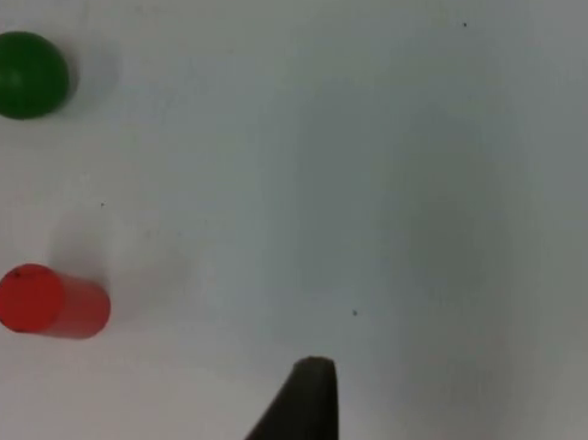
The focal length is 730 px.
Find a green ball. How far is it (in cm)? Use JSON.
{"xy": [27, 70], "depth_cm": 35.8}
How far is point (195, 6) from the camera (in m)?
0.406
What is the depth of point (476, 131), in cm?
39.2
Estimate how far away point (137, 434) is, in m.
0.351
